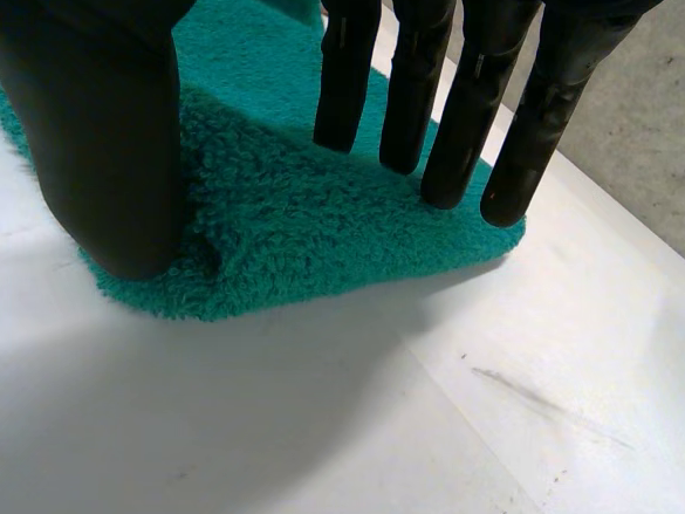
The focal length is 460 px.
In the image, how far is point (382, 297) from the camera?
172 mm

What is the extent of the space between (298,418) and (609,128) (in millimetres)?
611

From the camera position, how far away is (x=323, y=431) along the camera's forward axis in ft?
0.395

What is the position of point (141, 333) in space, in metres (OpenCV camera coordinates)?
(-0.050, 0.019, 0.114)

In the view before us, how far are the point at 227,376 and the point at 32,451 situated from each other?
0.043m

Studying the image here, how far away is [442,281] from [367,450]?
0.316ft

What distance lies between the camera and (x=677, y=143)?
0.535 metres

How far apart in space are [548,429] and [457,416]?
45mm

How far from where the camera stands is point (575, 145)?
60.5cm

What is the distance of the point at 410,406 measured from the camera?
142mm

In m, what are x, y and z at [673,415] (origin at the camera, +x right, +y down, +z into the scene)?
(0.165, 0.079, 0.228)

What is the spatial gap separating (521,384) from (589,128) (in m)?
0.528

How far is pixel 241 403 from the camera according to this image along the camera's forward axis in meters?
0.114

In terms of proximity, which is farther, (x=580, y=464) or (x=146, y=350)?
(x=580, y=464)

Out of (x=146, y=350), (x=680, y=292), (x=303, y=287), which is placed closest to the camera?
(x=146, y=350)

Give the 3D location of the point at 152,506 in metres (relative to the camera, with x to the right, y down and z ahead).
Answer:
(-0.037, 0.049, 0.090)

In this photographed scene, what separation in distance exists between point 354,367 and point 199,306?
5.0cm

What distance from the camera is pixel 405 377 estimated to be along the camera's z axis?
0.150m

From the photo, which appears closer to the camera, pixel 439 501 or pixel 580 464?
pixel 439 501

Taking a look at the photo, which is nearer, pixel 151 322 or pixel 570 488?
pixel 151 322

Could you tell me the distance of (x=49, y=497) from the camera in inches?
3.25

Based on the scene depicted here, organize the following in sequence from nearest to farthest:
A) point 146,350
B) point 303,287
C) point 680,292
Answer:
point 146,350 → point 303,287 → point 680,292

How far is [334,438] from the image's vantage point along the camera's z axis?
0.121 m
